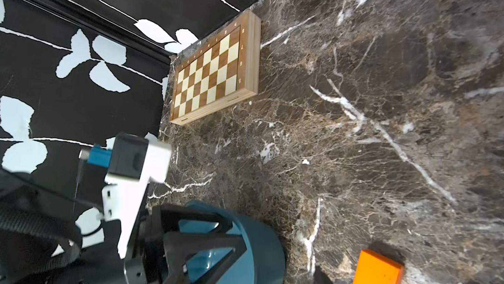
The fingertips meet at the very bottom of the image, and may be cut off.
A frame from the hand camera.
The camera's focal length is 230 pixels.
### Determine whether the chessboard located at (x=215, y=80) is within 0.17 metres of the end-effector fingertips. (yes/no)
no

